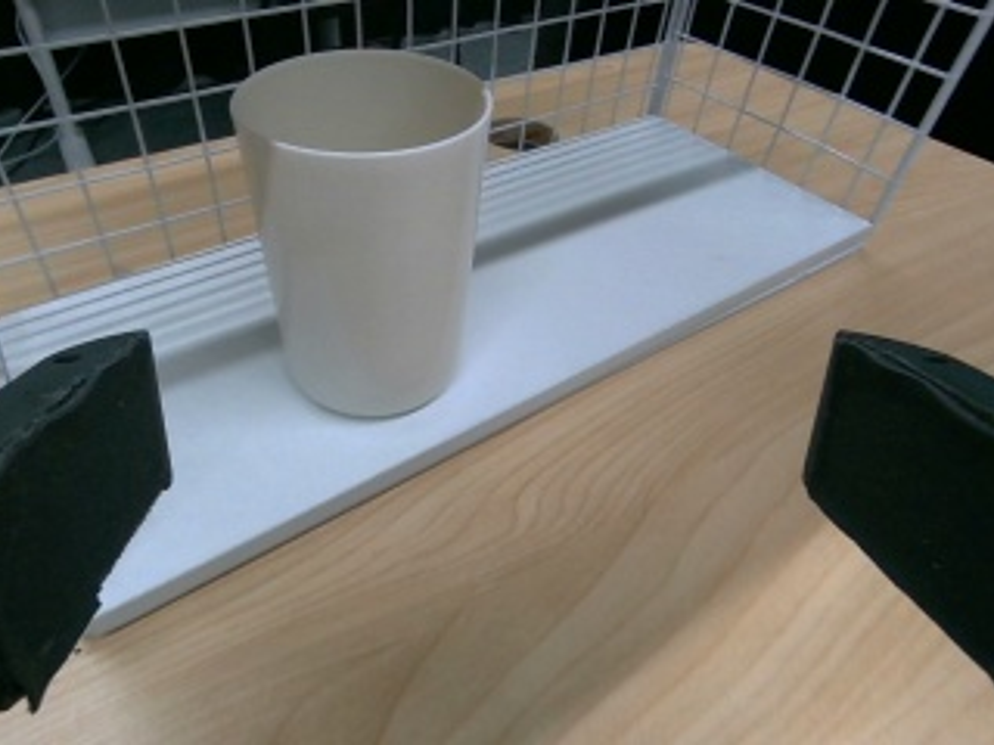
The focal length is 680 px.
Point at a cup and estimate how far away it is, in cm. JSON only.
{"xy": [361, 119], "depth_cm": 22.3}
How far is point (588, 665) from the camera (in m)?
0.194
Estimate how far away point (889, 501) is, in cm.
7.5
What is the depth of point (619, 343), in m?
0.272
